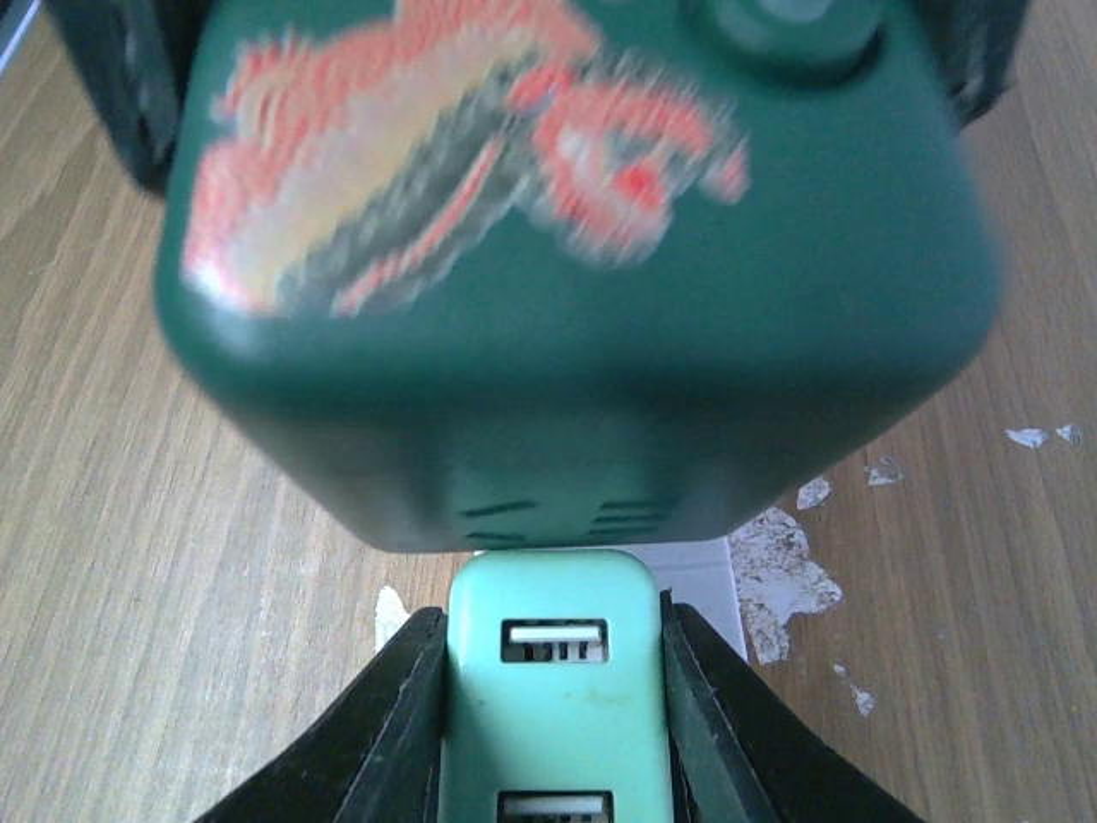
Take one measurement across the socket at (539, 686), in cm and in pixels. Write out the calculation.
Physical size ≈ 2.5 cm
Opposite edges: (448, 686), (664, 686)
Size in pixels = 664 - 448 = 216 px
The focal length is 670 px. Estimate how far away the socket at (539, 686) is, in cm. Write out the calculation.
Distance from the camera = focal length * physical size / size in pixels = 670 * 2.5 / 216 = 7.8 cm
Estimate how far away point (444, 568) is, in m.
0.156
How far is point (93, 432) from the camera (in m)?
0.172
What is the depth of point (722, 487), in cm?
6.2
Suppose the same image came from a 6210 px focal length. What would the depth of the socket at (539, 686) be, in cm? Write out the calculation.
Distance from the camera = focal length * physical size / size in pixels = 6210 * 2.5 / 216 = 71.9 cm
